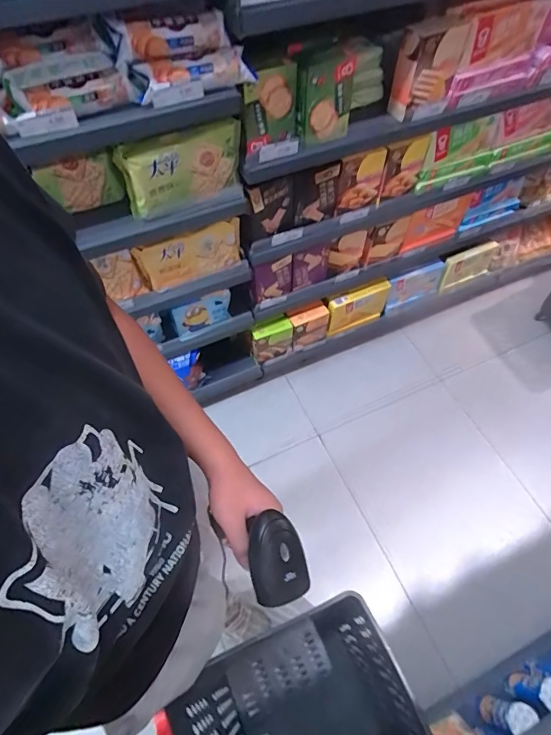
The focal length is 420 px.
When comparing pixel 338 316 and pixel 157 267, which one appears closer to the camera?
pixel 157 267

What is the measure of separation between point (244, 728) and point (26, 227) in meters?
1.369

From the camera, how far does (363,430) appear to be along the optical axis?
1.692m

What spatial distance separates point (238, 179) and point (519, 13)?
2.544 feet

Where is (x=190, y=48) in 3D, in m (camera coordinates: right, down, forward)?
(-0.155, -0.579, 0.766)

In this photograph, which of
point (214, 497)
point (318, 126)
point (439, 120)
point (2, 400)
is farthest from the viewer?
point (439, 120)

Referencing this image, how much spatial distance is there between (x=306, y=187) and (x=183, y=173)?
345 millimetres

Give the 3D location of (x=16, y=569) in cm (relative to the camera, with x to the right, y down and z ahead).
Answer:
(-14.4, 11.3, 23.6)

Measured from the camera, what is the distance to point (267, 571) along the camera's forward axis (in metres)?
0.455

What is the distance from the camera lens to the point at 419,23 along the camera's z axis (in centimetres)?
92.2

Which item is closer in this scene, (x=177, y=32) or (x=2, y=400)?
(x=2, y=400)

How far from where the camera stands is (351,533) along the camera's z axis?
4.915 feet

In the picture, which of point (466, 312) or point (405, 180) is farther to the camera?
point (466, 312)

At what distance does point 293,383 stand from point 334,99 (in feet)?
3.324

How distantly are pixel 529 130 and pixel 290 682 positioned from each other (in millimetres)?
1780

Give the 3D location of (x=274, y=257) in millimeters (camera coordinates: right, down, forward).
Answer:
(-4, -327, 1260)

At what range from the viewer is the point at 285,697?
1189mm

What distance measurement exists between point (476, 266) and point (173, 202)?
131.8cm

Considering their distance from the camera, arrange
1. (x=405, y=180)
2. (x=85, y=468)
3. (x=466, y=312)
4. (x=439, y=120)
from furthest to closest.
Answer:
(x=466, y=312) → (x=405, y=180) → (x=439, y=120) → (x=85, y=468)

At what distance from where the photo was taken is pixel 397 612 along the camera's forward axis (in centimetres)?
134.9

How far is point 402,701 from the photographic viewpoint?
2.978ft

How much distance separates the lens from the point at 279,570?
0.452 m

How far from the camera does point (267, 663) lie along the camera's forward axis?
1.246 meters
